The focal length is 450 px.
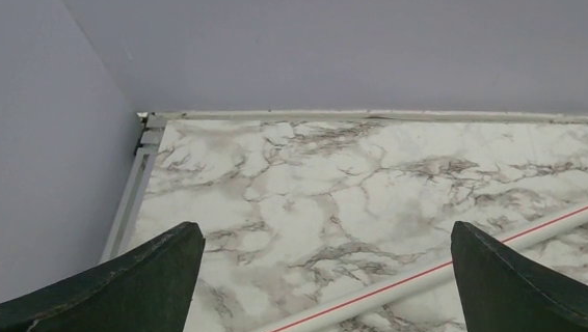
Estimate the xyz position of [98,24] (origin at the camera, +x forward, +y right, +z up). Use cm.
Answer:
(58.0, -23.6, 17.2)

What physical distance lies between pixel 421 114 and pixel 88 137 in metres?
0.442

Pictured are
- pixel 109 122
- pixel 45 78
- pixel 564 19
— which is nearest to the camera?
pixel 564 19

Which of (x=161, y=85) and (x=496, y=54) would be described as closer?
(x=496, y=54)

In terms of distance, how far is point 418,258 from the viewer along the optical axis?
0.511m

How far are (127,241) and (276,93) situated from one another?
0.905ft

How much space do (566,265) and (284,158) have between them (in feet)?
1.224

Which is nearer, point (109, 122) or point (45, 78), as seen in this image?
point (45, 78)

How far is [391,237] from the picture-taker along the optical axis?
530mm

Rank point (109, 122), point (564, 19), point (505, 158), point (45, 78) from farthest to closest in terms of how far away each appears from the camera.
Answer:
point (109, 122)
point (505, 158)
point (45, 78)
point (564, 19)

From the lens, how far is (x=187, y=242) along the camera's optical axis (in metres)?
0.138

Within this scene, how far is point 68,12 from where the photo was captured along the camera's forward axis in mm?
563

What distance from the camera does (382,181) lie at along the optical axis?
57.5cm

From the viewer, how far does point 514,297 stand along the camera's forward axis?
0.298ft

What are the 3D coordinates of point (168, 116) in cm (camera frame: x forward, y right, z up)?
(70.4, -18.5, 7.4)

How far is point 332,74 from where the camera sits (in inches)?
23.71

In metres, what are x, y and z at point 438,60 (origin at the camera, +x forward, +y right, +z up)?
(0.557, 0.185, 0.134)

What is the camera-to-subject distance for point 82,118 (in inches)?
23.30

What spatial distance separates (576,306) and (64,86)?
0.592m

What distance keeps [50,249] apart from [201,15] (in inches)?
12.47

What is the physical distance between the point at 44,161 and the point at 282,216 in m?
0.270

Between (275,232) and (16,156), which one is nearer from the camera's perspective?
(16,156)

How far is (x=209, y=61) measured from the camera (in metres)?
0.612
